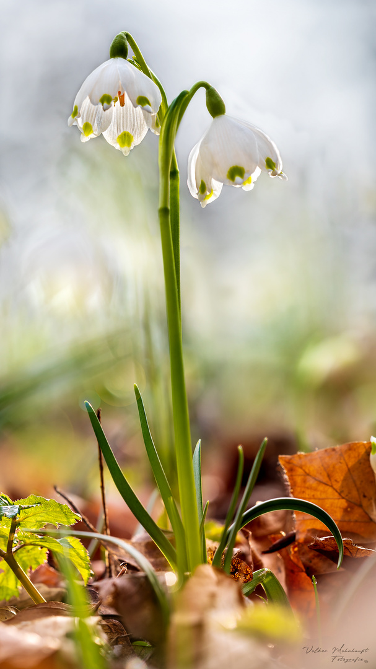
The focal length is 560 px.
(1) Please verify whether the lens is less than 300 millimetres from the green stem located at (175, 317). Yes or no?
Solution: Yes
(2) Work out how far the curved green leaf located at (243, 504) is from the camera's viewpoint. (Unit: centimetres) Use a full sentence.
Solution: The distance between the lens and the curved green leaf located at (243, 504) is 14.2 centimetres.
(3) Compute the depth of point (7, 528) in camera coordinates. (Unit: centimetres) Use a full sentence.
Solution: Point (7, 528) is at a depth of 14.6 centimetres.
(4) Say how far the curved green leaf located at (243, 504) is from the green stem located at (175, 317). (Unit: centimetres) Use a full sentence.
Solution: The segment joining the curved green leaf located at (243, 504) and the green stem located at (175, 317) has a length of 5.0 centimetres.
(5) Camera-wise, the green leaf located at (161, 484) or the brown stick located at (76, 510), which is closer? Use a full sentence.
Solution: Of the two, the green leaf located at (161, 484) and the brown stick located at (76, 510), the one nearest the camera is the green leaf.
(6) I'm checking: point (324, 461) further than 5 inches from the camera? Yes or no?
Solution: Yes
